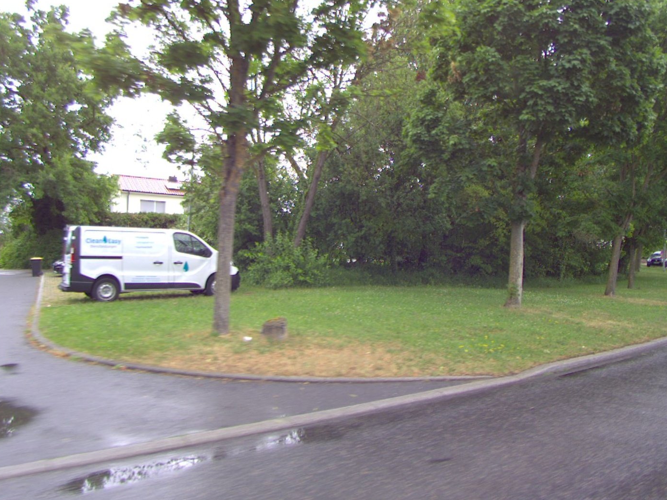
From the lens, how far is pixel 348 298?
1173 centimetres

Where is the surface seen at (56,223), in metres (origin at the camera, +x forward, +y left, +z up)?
(35.79, 21.87, 2.02)

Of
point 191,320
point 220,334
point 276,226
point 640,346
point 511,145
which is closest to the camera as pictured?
point 220,334

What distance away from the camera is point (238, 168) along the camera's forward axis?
731 cm

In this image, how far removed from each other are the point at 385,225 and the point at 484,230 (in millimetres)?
7164

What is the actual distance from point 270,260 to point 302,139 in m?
8.64

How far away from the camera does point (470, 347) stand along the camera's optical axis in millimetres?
7392

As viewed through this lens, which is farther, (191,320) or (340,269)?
(340,269)

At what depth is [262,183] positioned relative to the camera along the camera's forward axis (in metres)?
16.1

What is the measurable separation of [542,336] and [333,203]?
9.60m

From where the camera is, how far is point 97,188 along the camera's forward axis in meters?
31.2

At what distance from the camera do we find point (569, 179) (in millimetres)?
19036

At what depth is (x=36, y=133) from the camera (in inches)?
1130

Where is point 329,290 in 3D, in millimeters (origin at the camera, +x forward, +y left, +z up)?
(13000, 139, -1077)

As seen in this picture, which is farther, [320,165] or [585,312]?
[320,165]

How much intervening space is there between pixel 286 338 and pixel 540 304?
7.89 m

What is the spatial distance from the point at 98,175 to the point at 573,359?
3191 centimetres

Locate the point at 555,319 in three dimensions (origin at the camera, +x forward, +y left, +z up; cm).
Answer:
(1025, -461, -141)

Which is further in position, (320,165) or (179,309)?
(320,165)

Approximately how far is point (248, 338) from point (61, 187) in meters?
27.7

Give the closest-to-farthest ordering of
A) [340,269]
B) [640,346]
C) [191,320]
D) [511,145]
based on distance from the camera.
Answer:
[191,320], [640,346], [511,145], [340,269]

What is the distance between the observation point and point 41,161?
3293cm

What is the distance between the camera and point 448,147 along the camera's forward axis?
11551 millimetres
